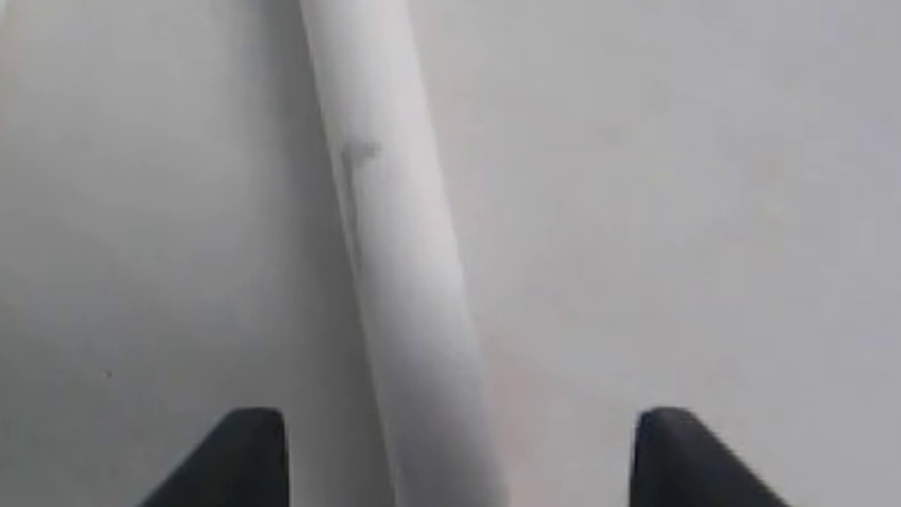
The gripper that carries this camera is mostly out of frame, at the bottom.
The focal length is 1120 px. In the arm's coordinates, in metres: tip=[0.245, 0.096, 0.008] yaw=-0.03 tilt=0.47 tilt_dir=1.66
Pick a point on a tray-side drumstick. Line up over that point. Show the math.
Tray-side drumstick: pixel (392, 248)
Where the gripper would land: (472, 462)
Error right in the image ~ -0.011 m
Error up in the image ~ 0.028 m
Image right, in the arm's axes = (cos(yaw), sin(yaw)) = (cos(-0.03), sin(-0.03)) = (1.000, -0.030)
Image up, in the arm's axes = (-sin(yaw), cos(yaw)) = (0.030, 1.000)
Move = error right * image right + error up * image up = -0.011 * (1.000, -0.030) + 0.028 * (0.030, 1.000) = (-0.010, 0.028) m
Goal = tip + move = (0.245, 0.096) + (-0.010, 0.028) = (0.235, 0.124) m
Length of the move = sqrt((-0.010)**2 + 0.028**2) = 0.030 m
Lined up to begin with (within 0.02 m)? 0.030 >= 0.02, so no
